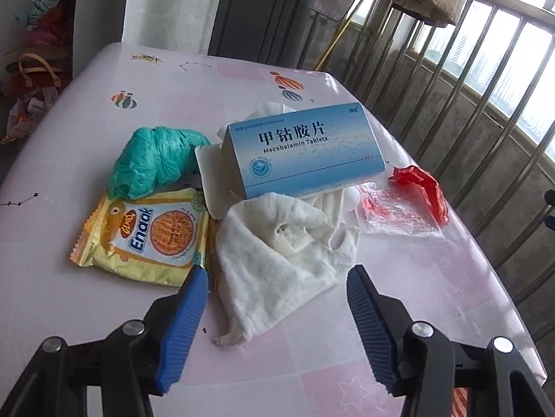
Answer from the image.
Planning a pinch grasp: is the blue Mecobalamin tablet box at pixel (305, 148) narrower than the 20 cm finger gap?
yes
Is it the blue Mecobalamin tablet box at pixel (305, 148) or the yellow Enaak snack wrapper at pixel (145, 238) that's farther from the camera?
the blue Mecobalamin tablet box
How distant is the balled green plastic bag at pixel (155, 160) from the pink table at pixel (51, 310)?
~13.8 cm
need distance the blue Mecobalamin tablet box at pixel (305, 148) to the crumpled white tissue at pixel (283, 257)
~9.1 cm
